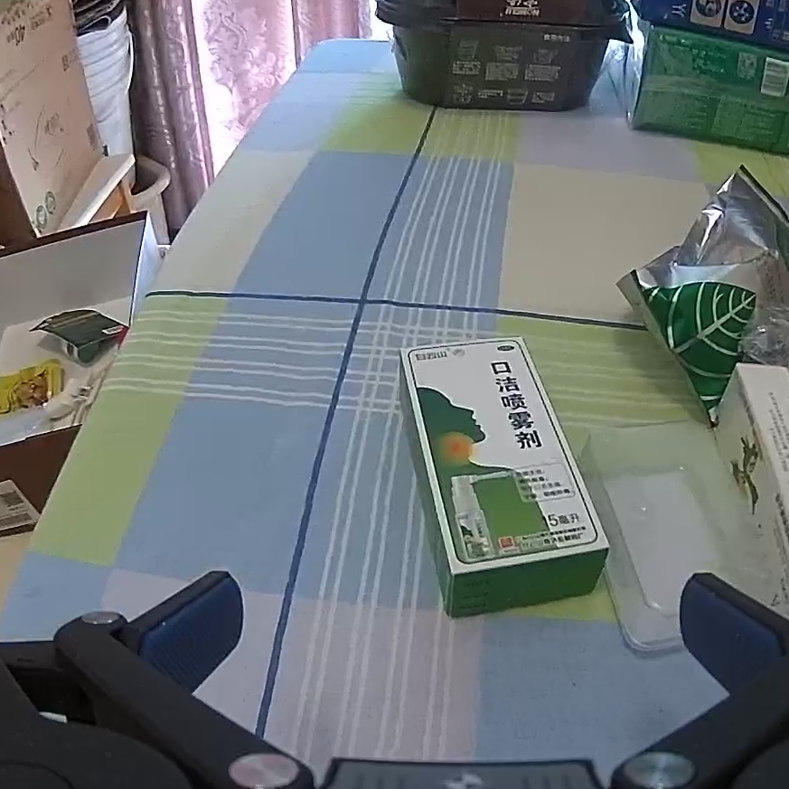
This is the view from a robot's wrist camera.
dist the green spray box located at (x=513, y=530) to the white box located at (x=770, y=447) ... 109 millimeters.
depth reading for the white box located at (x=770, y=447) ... 246 millimeters.
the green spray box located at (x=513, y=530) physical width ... 58 millimeters.
